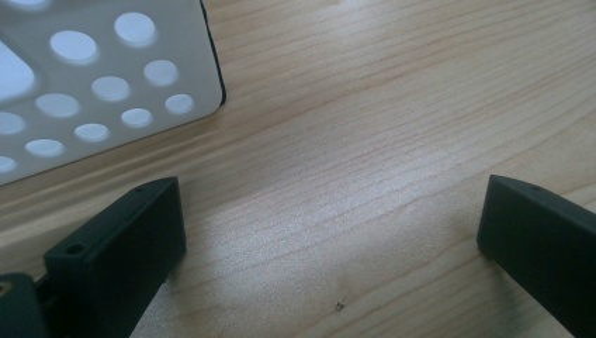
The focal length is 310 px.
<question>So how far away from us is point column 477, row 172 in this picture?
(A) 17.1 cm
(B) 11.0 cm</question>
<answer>B</answer>
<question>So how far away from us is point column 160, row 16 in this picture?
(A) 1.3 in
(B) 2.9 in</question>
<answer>B</answer>
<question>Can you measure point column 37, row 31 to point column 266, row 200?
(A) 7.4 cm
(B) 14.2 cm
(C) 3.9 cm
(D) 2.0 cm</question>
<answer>A</answer>
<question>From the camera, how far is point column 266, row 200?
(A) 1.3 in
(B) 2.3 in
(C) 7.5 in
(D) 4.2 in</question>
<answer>D</answer>
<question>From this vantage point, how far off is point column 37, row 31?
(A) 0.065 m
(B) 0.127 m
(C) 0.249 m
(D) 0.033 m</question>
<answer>A</answer>
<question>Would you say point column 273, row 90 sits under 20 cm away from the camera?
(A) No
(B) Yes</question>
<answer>B</answer>
